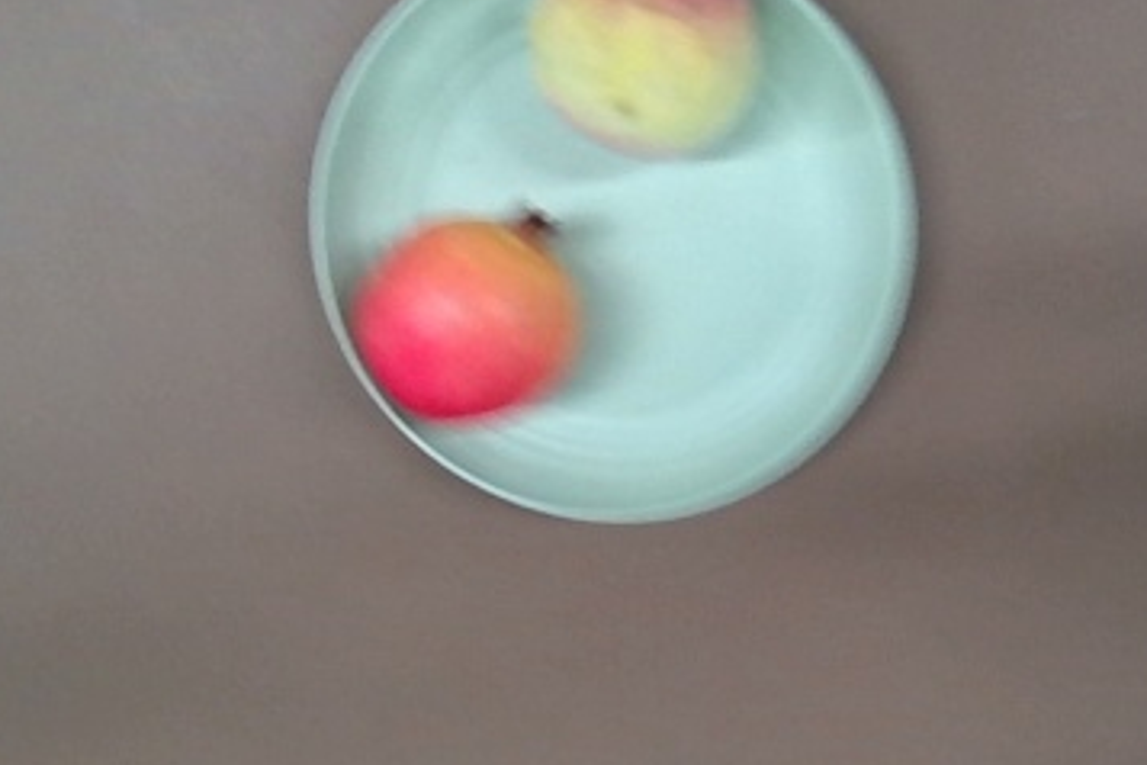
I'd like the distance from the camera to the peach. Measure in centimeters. 41.3
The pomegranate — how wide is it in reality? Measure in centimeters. 8.3
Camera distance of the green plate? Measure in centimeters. 49.6
